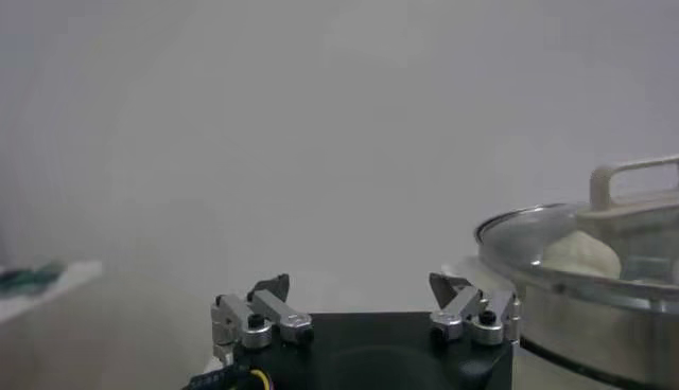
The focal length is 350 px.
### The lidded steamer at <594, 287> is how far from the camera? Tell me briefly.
Depth: 224 millimetres.

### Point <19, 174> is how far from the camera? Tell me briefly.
Depth: 562 millimetres.

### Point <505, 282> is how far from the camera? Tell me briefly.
Depth: 285 millimetres.

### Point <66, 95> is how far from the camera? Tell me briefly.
Depth: 550 millimetres.

